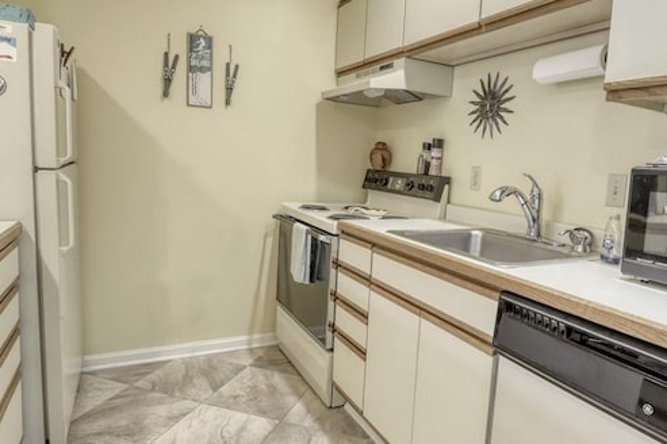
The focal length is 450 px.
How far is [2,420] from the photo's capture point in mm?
1508

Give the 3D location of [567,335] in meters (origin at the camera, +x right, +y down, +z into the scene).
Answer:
(0.54, 0.26, 0.99)

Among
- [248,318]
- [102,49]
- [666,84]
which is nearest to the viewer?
[666,84]

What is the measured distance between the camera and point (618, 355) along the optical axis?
88 cm

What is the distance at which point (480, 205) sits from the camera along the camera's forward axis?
2.16 meters

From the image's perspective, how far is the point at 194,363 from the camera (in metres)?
2.77

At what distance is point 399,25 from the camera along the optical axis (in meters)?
2.26

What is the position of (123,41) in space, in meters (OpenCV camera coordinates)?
(-1.11, -0.97, 2.51)

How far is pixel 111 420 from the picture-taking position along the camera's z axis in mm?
2165

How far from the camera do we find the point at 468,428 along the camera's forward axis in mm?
1324

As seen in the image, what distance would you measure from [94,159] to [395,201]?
5.55ft

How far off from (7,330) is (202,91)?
1.59 metres

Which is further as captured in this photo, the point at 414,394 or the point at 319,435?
the point at 319,435

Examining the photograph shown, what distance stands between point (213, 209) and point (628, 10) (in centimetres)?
231

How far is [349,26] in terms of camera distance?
277cm

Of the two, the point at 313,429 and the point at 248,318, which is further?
the point at 248,318

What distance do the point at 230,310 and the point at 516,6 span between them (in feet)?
7.65

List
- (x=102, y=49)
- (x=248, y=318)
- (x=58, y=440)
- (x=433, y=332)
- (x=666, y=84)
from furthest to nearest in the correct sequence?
(x=248, y=318) → (x=102, y=49) → (x=58, y=440) → (x=433, y=332) → (x=666, y=84)

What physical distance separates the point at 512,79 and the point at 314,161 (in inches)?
55.6

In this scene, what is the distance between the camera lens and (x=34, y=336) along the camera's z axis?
1793mm

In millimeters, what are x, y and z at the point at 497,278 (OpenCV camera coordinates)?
(451, 154, 1200)

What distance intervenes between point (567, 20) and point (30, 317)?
2246 mm

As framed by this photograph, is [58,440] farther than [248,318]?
No
